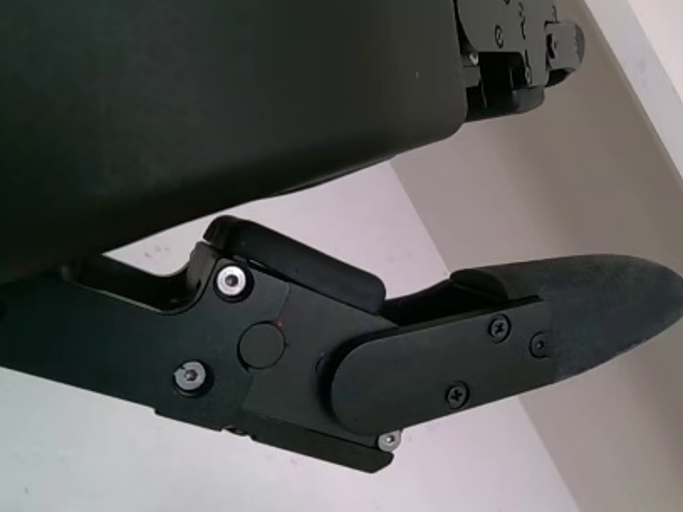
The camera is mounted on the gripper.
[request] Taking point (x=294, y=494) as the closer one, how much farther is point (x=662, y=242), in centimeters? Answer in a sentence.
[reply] Measured from the camera, point (x=662, y=242) sits behind point (x=294, y=494) by 20.1 centimetres.
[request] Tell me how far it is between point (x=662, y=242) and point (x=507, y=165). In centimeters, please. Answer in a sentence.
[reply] From point (x=662, y=242) to point (x=507, y=165) it is 14.6 centimetres.
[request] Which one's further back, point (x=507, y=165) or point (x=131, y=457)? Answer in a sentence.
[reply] Of the pair point (x=507, y=165) and point (x=131, y=457), the one farther out is point (x=507, y=165).
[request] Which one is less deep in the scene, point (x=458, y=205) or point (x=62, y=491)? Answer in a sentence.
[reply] Out of point (x=458, y=205) and point (x=62, y=491), closest to the camera is point (x=62, y=491).
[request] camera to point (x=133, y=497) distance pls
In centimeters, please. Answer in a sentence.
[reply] The scene depth at point (x=133, y=497) is 25.5 centimetres.
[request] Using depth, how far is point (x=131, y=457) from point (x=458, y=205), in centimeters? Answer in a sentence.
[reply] Between point (x=131, y=457) and point (x=458, y=205), the distance is 38.3 centimetres.
